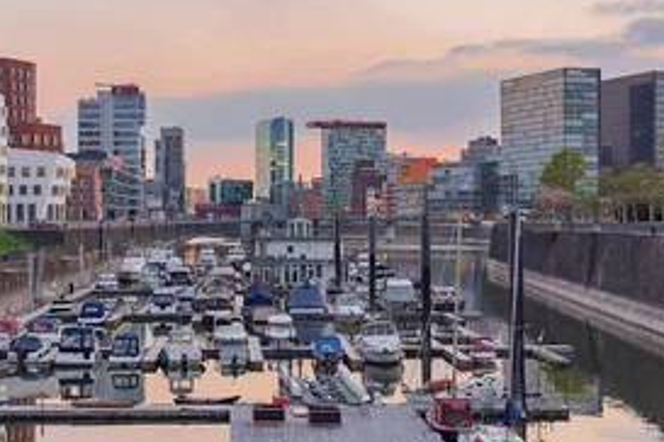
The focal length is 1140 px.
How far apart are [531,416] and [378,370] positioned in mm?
17271

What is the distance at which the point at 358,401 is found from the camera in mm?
52453

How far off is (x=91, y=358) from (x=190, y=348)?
6130mm

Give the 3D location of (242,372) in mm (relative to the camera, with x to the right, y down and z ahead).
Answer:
(-5654, 9474, 71618)

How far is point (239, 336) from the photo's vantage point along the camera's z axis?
75.6 m

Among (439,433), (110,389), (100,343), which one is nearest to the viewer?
(439,433)

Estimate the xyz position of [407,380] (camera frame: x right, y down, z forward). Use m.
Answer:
(4.49, 9.54, 69.40)

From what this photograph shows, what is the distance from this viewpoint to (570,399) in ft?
205

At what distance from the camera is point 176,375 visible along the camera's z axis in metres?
69.2

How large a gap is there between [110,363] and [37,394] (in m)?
8.29

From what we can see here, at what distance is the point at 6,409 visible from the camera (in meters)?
52.7

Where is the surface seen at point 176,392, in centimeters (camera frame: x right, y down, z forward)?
(-872, 956, 6390)

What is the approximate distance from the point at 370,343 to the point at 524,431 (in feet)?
73.5

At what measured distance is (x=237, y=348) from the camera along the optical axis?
7460cm

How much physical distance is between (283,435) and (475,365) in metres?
30.6

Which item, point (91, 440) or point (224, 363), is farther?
point (224, 363)

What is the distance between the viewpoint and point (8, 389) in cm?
6281

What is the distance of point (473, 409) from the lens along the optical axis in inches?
2024

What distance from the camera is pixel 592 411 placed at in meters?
59.3

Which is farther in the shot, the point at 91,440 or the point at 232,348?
the point at 232,348

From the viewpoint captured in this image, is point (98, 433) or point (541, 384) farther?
point (541, 384)

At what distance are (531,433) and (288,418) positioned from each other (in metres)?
13.0

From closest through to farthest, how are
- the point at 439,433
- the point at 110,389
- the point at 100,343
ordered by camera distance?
the point at 439,433, the point at 110,389, the point at 100,343
